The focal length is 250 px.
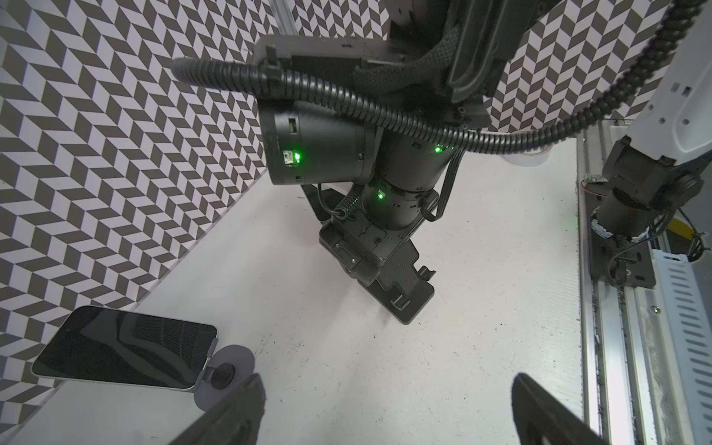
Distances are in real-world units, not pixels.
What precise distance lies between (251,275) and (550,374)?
47.9 centimetres

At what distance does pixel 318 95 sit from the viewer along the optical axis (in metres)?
0.105

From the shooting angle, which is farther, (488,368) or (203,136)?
(203,136)

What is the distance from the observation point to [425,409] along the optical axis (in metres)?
0.297

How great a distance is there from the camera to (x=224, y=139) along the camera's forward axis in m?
0.584

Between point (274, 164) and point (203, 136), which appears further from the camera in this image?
point (203, 136)

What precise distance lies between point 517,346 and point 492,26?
326 millimetres

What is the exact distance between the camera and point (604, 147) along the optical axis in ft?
1.654

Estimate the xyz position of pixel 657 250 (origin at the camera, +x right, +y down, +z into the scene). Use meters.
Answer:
(0.399, 0.006, 0.364)

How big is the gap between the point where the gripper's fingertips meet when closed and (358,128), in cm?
11.0

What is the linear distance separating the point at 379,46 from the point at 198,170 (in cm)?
59.0

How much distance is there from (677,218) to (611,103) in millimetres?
451

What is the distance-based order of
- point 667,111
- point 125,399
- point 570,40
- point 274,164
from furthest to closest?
1. point 570,40
2. point 125,399
3. point 667,111
4. point 274,164

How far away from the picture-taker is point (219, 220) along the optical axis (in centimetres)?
56.9

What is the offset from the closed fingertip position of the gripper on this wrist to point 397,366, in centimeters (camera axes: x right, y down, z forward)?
(1.8, 10.0, 23.5)

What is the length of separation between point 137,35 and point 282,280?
17.98 inches

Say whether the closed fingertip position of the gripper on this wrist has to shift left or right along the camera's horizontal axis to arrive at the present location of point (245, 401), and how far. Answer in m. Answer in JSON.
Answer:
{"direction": "left", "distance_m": 0.047}

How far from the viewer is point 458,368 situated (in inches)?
12.45

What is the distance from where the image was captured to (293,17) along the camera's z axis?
25.90 inches

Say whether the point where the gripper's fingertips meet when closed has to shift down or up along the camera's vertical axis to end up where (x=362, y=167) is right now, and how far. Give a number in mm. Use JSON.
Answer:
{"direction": "up", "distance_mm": 90}

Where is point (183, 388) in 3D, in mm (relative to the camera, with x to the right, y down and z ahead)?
(-229, 153, 282)

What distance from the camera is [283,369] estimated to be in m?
0.350

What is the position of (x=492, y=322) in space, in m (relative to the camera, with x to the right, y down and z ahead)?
(0.148, 0.101, 0.343)

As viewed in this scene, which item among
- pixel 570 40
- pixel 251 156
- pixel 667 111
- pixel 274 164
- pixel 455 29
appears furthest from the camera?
pixel 251 156

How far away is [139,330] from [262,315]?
14.6cm

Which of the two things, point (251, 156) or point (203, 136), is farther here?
point (251, 156)

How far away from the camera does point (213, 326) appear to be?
1.050 feet
